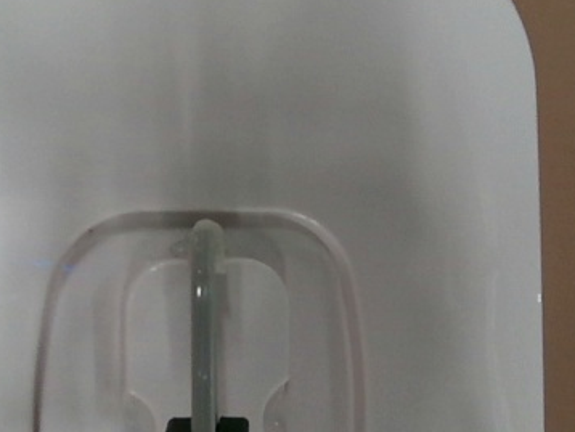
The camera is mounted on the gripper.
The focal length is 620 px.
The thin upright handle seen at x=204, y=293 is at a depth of 6.9 in.
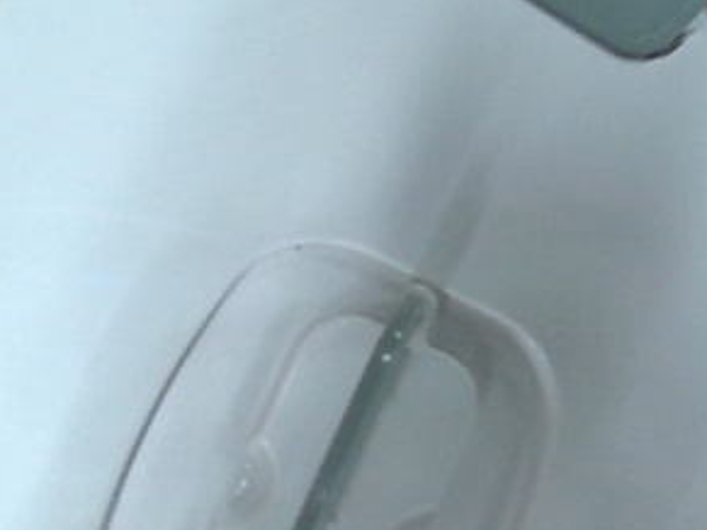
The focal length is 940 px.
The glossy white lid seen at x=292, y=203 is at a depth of 9.4 in.
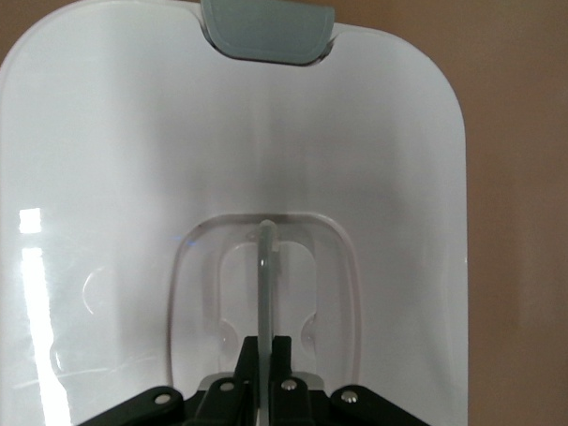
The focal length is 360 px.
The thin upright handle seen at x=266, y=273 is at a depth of 6.8 in.
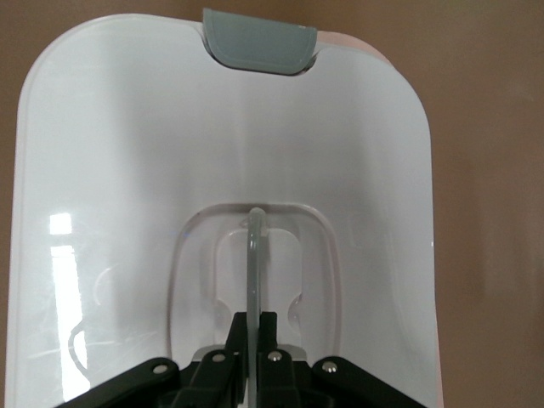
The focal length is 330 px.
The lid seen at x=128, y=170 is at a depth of 7.3 in.
